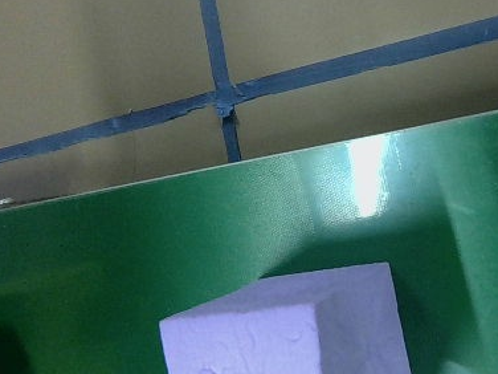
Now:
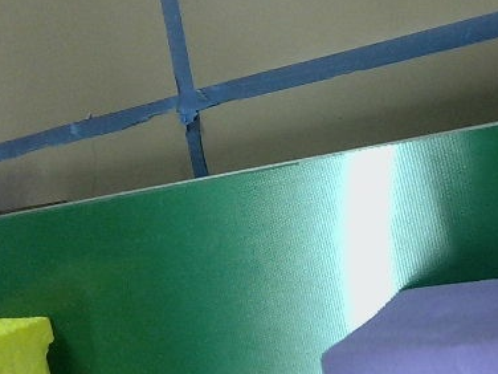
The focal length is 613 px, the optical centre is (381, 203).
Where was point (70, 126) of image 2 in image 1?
[112, 120]
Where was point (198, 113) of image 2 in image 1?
[233, 107]
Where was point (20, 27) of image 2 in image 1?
[67, 28]
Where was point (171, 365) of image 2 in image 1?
hidden
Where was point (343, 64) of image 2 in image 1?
[369, 61]
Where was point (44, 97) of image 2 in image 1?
[88, 93]
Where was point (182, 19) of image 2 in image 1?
[219, 20]
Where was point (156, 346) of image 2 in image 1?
hidden
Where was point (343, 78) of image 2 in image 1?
[369, 74]
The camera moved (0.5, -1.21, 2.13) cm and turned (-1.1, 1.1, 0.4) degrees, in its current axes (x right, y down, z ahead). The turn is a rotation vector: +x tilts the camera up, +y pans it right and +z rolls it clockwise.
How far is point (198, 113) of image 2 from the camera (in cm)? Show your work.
Same point in image 1: (233, 107)
Lens distortion: small
Without the rotation = (233, 107) rotated by (1.1, -1.1, -0.4) degrees = (219, 95)
Parallax in x = 219 - 198 = 21 px
Pixels from centre = 219 - 381 = -162 px
Depth = (focal length × move right - pixels from centre × move ahead) / parallax = (613 × 0.5 - (-162) × 2.13) / 21 = (306.5 - (-345.06)) / 21 = 651.56 / 21 = 31.0 cm
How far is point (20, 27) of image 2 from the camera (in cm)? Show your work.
Same point in image 1: (67, 28)
Lens distortion: small
Without the rotation = (67, 28) rotated by (1.1, -1.1, -0.4) degrees = (49, 16)
Parallax in x = 49 - 20 = 29 px
Pixels from centre = 49 - 381 = -332 px
Depth = (focal length × move right - pixels from centre × move ahead) / parallax = (613 × 0.5 - (-332) × 2.13) / 29 = (306.5 - (-707.16)) / 29 = 1013.66 / 29 = 35.0 cm
